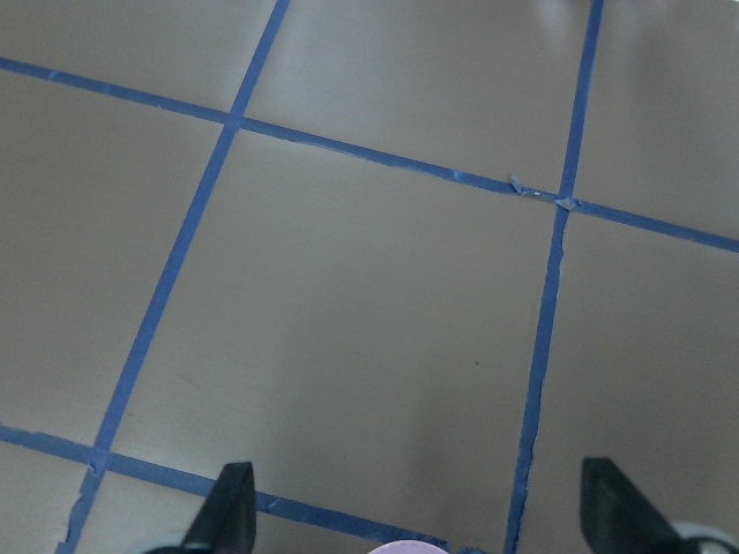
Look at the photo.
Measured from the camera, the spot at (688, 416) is 332 millimetres away.
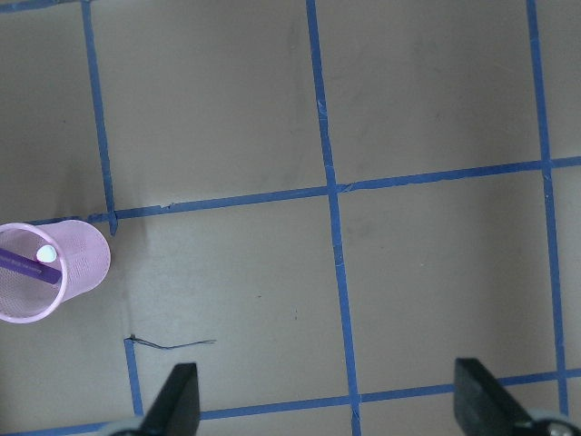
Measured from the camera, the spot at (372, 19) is 459 millimetres away.
